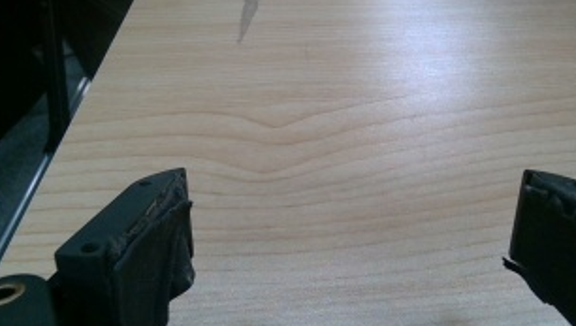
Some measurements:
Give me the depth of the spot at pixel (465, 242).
12.8 cm
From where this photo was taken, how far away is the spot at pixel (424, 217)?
13.6 cm
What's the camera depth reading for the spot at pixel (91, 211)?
15.0 cm
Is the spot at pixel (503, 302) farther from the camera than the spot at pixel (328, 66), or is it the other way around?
the spot at pixel (328, 66)
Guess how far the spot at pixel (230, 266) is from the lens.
13.0 cm
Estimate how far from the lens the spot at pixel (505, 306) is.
11.3 cm
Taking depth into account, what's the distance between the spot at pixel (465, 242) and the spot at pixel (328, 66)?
10.7 cm
